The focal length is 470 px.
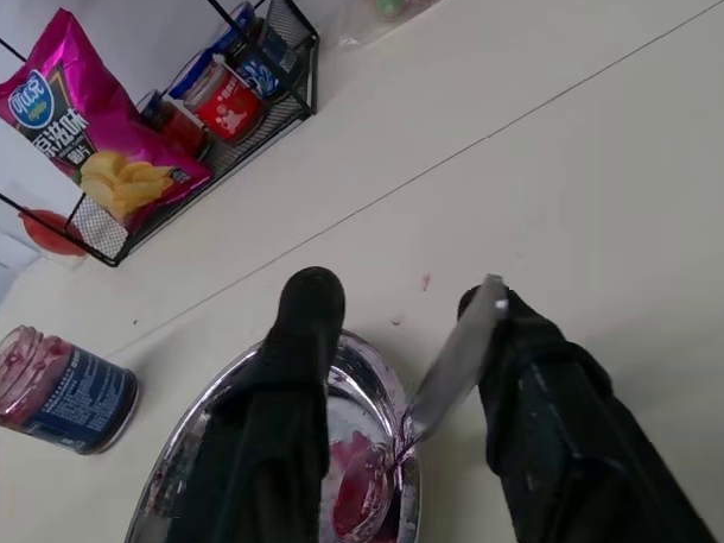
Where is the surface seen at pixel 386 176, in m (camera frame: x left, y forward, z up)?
(-0.014, 0.275, 0.056)

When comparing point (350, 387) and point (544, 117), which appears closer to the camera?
point (350, 387)

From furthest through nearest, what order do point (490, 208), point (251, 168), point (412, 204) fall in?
point (251, 168)
point (412, 204)
point (490, 208)

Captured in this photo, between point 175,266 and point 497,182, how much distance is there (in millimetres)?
299

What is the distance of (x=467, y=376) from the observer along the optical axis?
0.086m

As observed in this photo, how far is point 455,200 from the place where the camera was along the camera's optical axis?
223mm

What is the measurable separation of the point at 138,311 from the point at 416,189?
28.0cm

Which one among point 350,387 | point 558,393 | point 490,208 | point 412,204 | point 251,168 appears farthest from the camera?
point 251,168

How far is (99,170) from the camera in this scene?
0.448 metres

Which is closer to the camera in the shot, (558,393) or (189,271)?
(558,393)

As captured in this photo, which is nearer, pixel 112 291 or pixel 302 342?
pixel 302 342

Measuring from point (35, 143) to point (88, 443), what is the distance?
313 millimetres

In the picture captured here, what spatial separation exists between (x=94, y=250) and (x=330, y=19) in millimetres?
348

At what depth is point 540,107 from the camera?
0.739 feet

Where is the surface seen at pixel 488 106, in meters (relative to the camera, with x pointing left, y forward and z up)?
(-0.068, 0.253, 0.089)

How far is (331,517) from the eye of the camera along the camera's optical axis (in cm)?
15.3

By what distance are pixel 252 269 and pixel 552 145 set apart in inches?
7.75

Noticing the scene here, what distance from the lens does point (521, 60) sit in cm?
25.9

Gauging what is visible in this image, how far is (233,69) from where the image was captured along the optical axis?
1.471 ft

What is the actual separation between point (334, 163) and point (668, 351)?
24.3 centimetres

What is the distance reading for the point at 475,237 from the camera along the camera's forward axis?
20.1 centimetres

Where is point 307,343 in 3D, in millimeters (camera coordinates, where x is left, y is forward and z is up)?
(9, 75, -12)

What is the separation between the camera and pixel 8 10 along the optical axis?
1.816 feet
